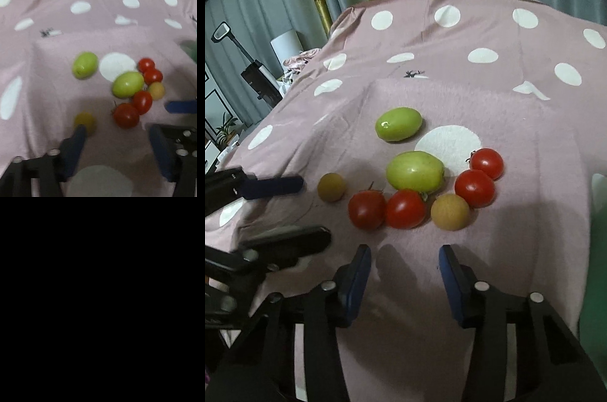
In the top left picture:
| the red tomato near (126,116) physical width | 2.8 centimetres |
